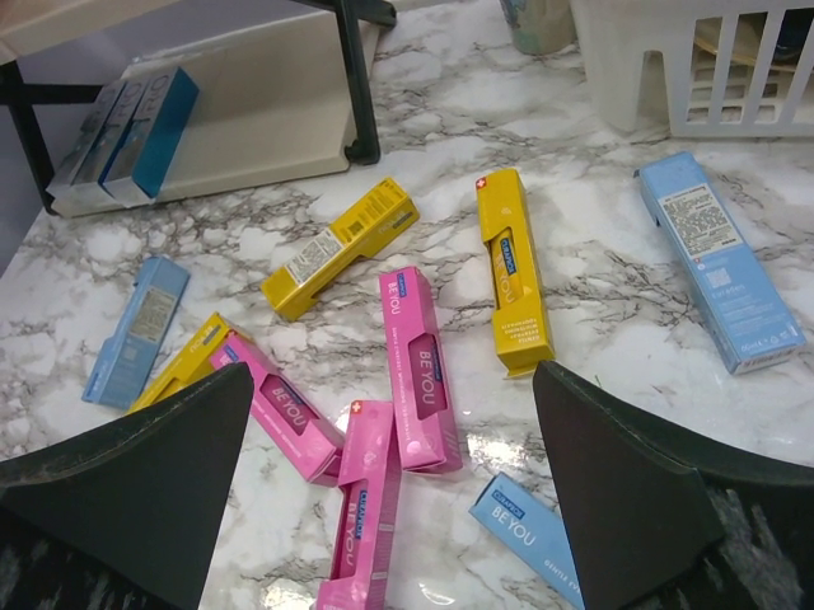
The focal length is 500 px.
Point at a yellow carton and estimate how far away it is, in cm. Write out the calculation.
Pixel: (379, 216)
Edge pixels: (272, 306), (407, 194)
Size in pixels = sqrt((407 - 272)**2 + (306 - 194)**2) = 175 px
True size ~ 15.7 cm
Distance = focal length * true size / size in pixels = 500 * 15.7 / 175 = 44.9 cm
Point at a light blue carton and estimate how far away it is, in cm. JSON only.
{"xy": [756, 331], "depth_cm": 29.8}
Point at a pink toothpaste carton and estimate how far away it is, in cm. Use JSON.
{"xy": [372, 469], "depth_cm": 34.9}
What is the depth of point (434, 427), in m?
0.342
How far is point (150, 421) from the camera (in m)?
0.098
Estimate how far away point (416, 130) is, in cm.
52.5
